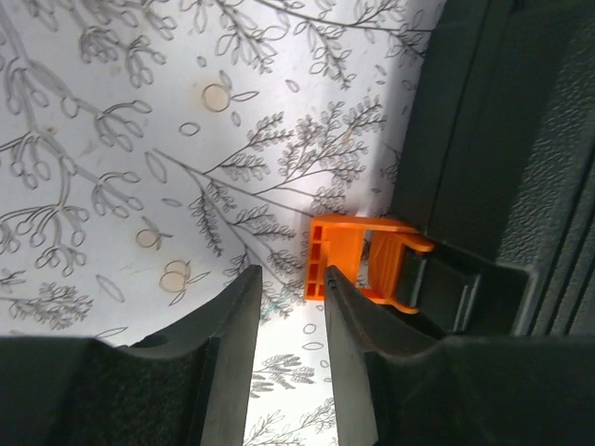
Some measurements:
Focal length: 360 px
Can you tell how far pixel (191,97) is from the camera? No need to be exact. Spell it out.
Twelve centimetres

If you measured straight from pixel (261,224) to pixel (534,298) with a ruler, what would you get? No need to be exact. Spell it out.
Ten centimetres

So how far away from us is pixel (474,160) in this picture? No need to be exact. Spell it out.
Twelve centimetres

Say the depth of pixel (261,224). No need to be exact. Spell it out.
Fourteen centimetres

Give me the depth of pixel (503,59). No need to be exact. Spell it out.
Eleven centimetres

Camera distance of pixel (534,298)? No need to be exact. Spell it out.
Twelve centimetres

